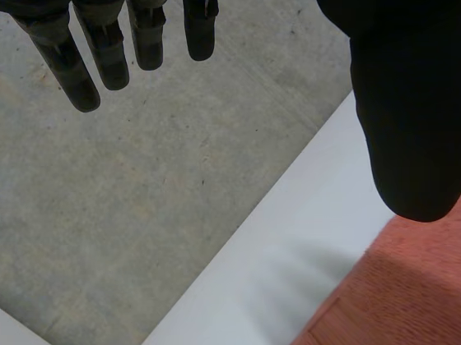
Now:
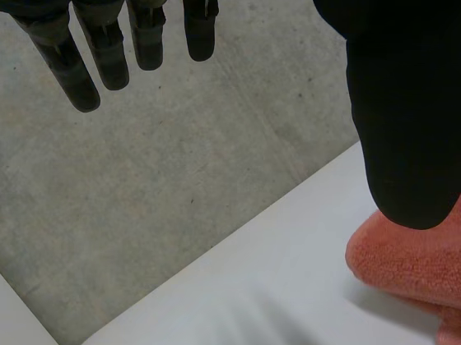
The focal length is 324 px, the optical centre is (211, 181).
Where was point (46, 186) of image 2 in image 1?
[36, 207]
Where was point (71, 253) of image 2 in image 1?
[84, 273]
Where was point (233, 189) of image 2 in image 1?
[245, 157]
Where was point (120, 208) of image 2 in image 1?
[125, 209]
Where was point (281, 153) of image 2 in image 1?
[287, 103]
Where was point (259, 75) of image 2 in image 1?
[241, 20]
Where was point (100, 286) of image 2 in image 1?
[125, 301]
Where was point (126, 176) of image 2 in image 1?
[121, 172]
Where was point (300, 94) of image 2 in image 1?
[292, 31]
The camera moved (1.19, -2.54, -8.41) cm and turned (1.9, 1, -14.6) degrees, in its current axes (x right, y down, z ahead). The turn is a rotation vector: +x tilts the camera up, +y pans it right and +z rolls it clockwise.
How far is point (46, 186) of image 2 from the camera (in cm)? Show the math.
Match in image 1: (36, 207)
Lens distortion: small
Without the rotation = (36, 207) rotated by (-1.9, -1, 14.6) degrees = (26, 172)
Parallax in x = 26 - 46 = -20 px
Pixels from centre = 26 - 211 = -185 px
Depth = (focal length · move right - pixels from centre · move ahead) / parallax = (324 · 1.19 - (-185) · (-8.41)) / (-20) = (385.56 - 1555.85) / (-20) = -1170.29 / (-20) = 58.5 cm
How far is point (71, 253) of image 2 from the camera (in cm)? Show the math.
Match in image 1: (84, 273)
Lens distortion: small
Without the rotation = (84, 273) rotated by (-1.9, -1, 14.6) degrees = (56, 249)
Parallax in x = 56 - 71 = -15 px
Pixels from centre = 56 - 211 = -155 px
Depth = (focal length · move right - pixels from centre · move ahead) / parallax = (324 · 1.19 - (-155) · (-8.41)) / (-15) = (385.56 - 1303.55) / (-15) = -917.99 / (-15) = 61.2 cm
